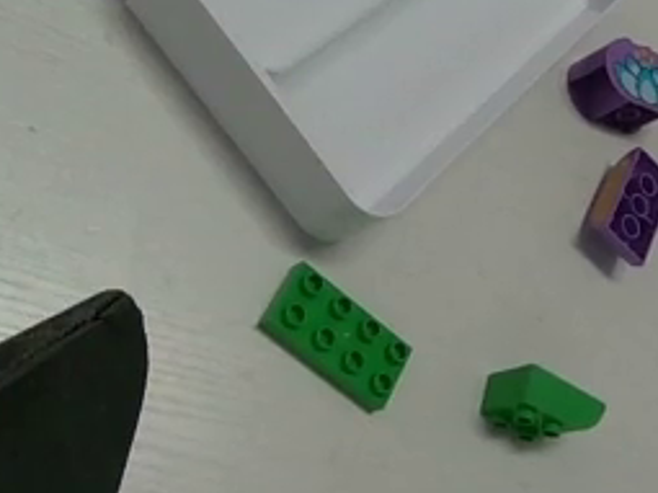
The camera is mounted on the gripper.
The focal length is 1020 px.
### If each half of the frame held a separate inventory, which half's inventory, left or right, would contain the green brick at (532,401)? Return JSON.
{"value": "right"}

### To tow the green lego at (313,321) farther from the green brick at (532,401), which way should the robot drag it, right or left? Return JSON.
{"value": "left"}

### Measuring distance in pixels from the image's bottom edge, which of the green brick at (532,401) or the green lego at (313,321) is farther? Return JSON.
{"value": "the green lego"}

